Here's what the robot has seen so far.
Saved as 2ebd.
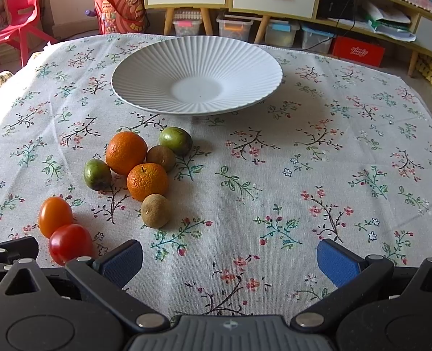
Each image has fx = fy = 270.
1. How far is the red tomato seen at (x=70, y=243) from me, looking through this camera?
176 mm.
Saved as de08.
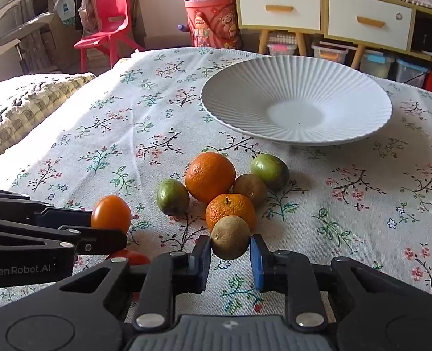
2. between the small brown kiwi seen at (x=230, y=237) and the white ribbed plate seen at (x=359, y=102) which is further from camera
The white ribbed plate.
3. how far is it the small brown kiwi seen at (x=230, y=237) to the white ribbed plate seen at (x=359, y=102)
236 mm.
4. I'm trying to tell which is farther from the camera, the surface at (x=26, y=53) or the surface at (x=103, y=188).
The surface at (x=26, y=53).
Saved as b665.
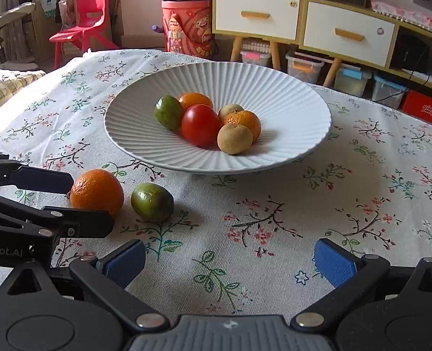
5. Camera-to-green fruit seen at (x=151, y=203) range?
178 mm.
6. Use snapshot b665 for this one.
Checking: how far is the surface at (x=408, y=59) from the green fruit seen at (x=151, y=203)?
1174 mm.
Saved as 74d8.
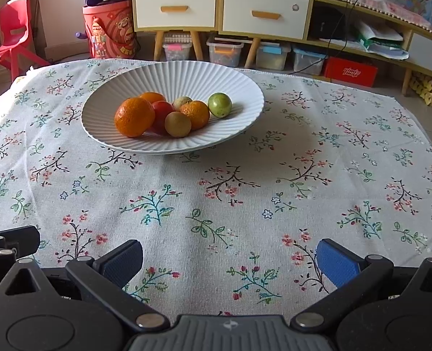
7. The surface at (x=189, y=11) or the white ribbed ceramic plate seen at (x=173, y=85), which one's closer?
The white ribbed ceramic plate seen at (x=173, y=85).
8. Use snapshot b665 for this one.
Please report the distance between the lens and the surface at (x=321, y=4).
833 mm.
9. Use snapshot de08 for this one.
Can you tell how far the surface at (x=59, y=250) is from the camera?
106 mm.
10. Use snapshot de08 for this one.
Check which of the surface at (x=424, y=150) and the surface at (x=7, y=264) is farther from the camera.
The surface at (x=424, y=150).
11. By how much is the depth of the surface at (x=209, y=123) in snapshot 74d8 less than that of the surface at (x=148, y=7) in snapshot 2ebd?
748 mm.
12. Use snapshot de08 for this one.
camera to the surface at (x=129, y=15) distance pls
1230 mm.
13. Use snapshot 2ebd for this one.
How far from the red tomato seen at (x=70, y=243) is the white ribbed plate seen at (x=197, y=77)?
273 mm.
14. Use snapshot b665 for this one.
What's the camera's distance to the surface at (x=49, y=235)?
108 mm.
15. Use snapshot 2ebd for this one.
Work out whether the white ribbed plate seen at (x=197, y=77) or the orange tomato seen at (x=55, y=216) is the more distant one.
The white ribbed plate.
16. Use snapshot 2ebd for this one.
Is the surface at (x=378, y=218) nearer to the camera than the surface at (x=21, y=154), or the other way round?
The surface at (x=378, y=218).
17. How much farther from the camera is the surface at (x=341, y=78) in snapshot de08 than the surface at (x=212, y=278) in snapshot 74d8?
115 mm.
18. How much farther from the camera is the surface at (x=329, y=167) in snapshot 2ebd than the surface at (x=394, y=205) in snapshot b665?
63 mm.
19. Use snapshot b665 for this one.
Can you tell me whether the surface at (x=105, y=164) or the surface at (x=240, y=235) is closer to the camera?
The surface at (x=240, y=235).
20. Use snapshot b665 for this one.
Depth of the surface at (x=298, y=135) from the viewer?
220 mm.
